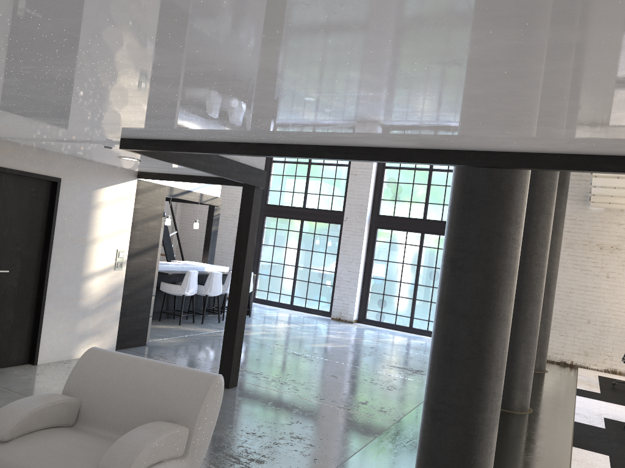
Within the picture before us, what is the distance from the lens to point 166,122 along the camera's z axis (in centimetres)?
329

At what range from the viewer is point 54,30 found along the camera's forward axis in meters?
1.86

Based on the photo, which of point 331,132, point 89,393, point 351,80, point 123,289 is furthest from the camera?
point 123,289

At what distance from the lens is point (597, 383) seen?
28.7 feet

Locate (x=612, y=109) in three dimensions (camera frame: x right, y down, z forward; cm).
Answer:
(108, -48, 195)

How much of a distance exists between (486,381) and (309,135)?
201 cm

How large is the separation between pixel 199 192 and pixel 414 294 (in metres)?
5.08

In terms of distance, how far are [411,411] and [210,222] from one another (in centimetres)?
686

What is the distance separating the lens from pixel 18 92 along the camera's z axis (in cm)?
296

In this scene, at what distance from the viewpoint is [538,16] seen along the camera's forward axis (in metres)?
1.31

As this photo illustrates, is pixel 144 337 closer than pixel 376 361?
Yes

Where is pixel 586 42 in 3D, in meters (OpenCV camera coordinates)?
(0.72, -0.53, 1.43)

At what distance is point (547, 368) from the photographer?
9523 mm

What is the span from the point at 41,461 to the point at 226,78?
6.93 feet

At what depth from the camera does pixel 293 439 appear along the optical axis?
459 cm

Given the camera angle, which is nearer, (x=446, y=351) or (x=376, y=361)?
(x=446, y=351)

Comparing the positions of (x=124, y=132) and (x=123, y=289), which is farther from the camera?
(x=123, y=289)

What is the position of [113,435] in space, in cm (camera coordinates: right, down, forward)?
(-120, 116, 326)

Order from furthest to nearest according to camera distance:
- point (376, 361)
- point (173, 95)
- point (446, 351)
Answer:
point (376, 361) → point (446, 351) → point (173, 95)

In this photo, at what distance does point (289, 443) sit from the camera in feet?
14.7

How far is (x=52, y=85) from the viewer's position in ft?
8.81

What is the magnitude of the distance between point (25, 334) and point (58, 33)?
185 inches

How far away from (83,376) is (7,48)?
2.11 metres
